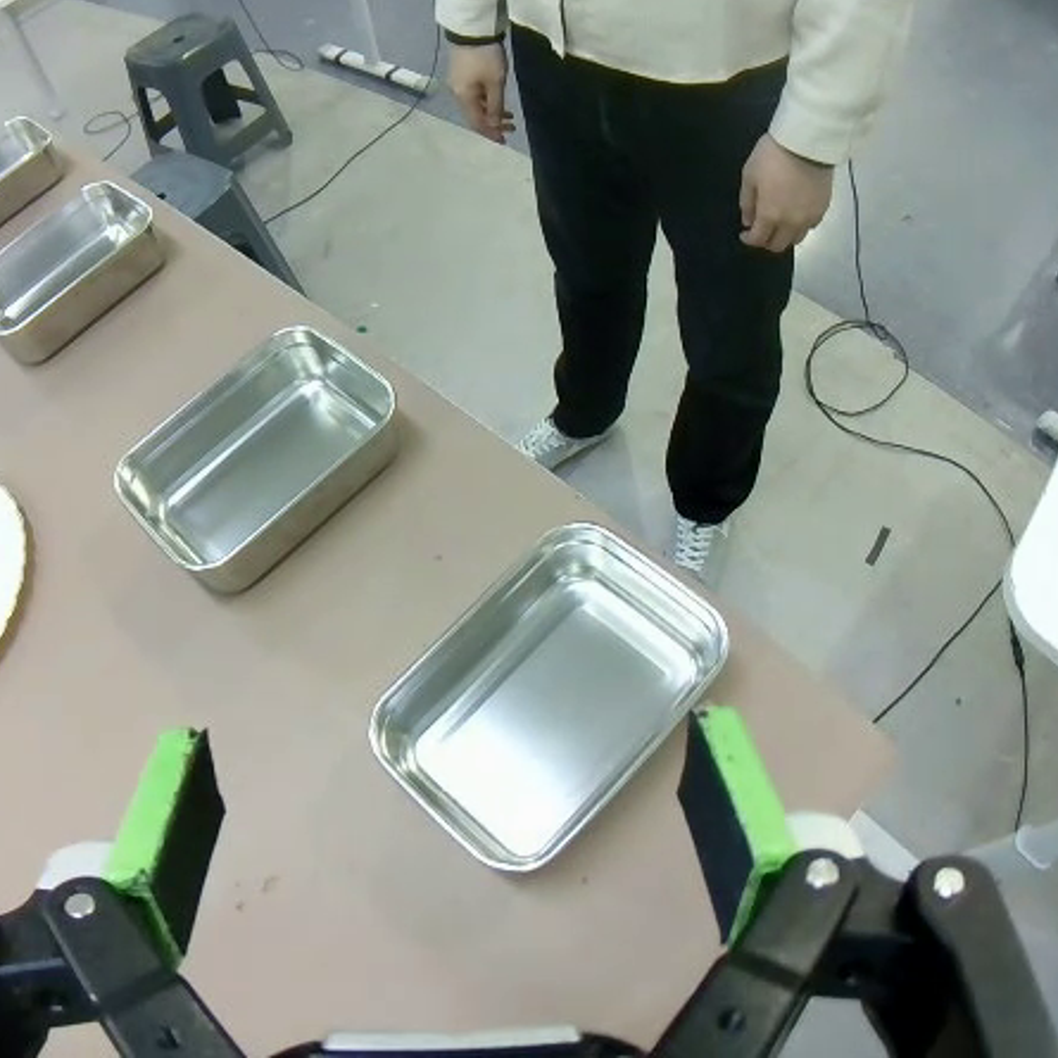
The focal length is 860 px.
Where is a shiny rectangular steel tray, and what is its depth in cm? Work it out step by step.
Position in the image: (559, 683)
Edges: (430, 813), (667, 576)
Apparent size = √((667 - 430)² + (813 - 576)²) = 335 px
Real size ≈ 18.8 cm
Depth = focal length × real size / apparent size = 860 × 18.8 / 335 = 48.3 cm
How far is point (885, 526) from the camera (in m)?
1.424
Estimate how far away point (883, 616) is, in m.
1.343
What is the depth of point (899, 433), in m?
1.506
